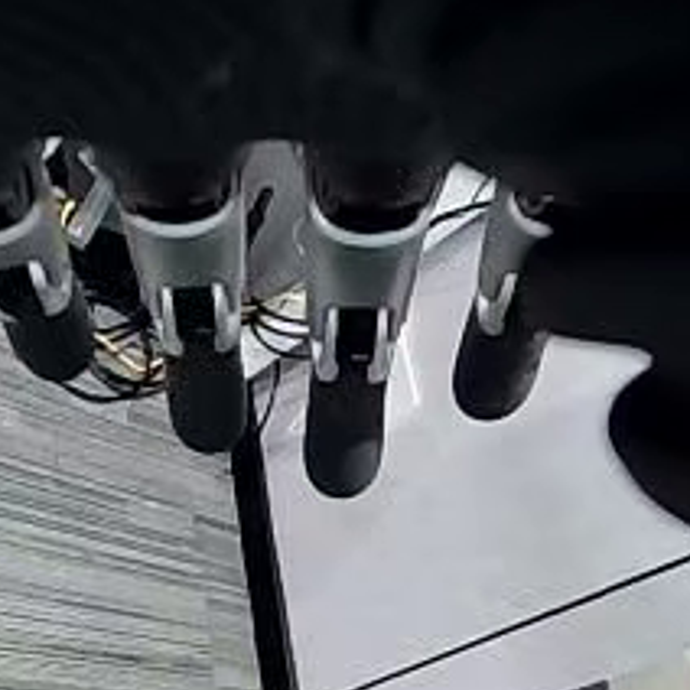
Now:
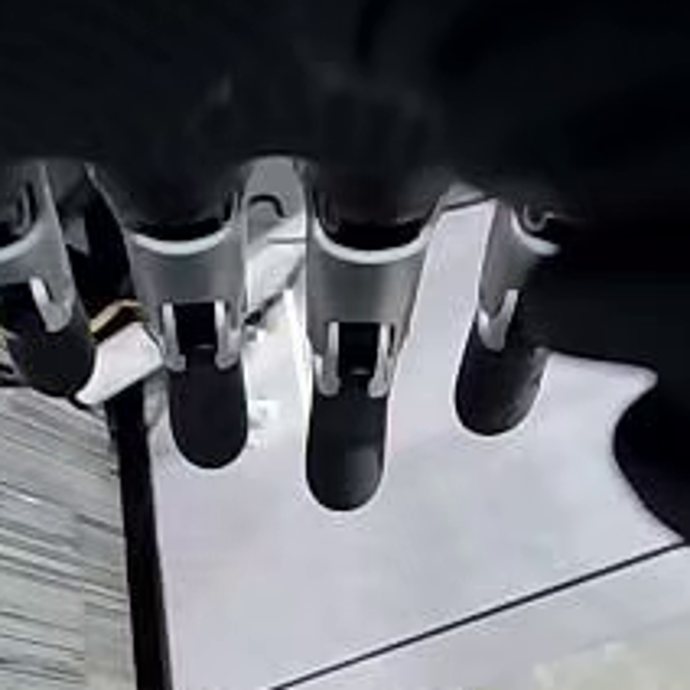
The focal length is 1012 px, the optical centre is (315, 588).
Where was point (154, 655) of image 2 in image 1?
[276, 646]
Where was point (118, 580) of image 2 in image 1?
[237, 576]
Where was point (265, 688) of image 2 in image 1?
[388, 672]
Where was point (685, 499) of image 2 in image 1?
on the gripper
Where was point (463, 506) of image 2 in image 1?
[575, 489]
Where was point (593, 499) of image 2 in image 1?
out of view
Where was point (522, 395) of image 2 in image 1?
on the gripper
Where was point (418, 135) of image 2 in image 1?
on the gripper
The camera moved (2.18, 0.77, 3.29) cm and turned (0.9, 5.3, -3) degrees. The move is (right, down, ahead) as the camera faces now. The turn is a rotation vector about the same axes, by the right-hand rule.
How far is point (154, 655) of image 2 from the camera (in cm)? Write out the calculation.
Match in image 1: (276, 646)
Lens distortion: small
With the camera's turn undone = (276, 646) rotated by (-0.9, -5.3, 3) degrees = (178, 658)
Shift in x = 178 - 154 = 24 px
Pixels from centre = 178 - 315 = -137 px
Depth = (focal length * move right - pixels from centre * move ahead) / shift = (1012 * 2.18 - (-137) * 3.29) / 24 = (2206.16 - (-450.73)) / 24 = 2656.89 / 24 = 110.7 cm
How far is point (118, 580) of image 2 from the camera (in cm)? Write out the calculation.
Match in image 1: (237, 576)
Lens distortion: small
With the camera's turn undone = (237, 576) rotated by (-0.9, -5.3, 3) degrees = (142, 585)
Shift in x = 142 - 118 = 24 px
Pixels from centre = 142 - 315 = -173 px
Depth = (focal length * move right - pixels from centre * move ahead) / shift = (1012 * 2.18 - (-173) * 3.29) / 24 = (2206.16 - (-569.17)) / 24 = 2775.33 / 24 = 115.6 cm
